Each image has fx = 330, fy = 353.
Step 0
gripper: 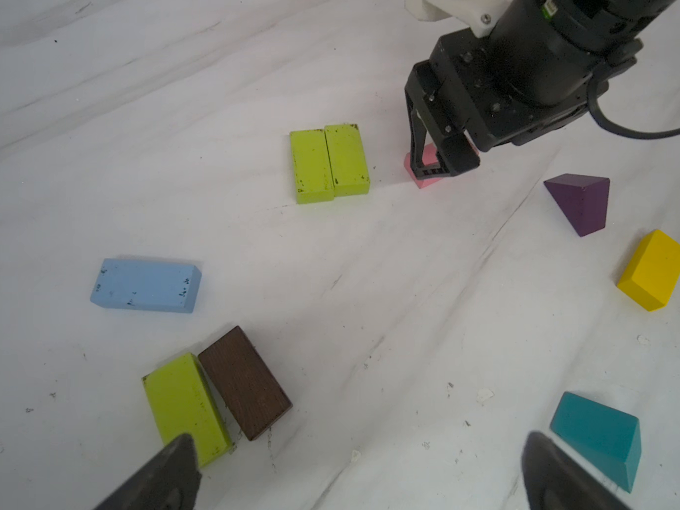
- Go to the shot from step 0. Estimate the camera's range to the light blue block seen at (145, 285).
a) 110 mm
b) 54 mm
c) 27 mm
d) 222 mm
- d
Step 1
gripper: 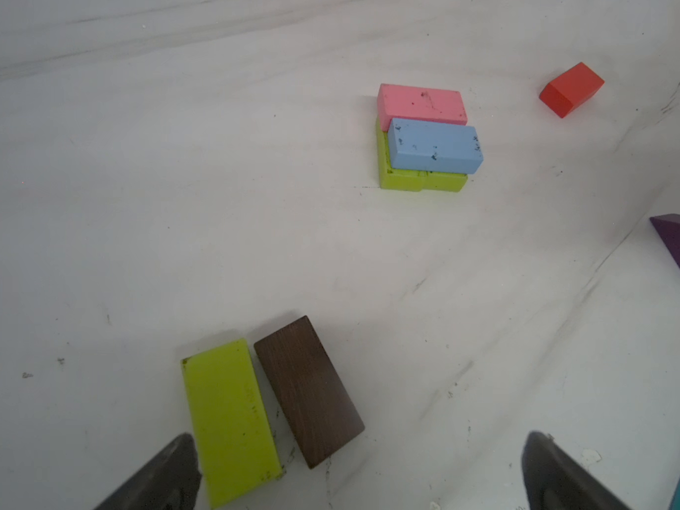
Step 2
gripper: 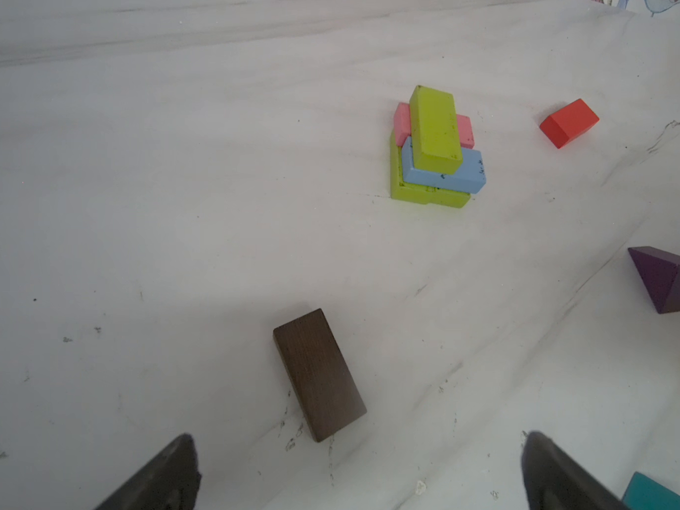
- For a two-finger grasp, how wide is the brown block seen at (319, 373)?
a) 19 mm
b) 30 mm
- b
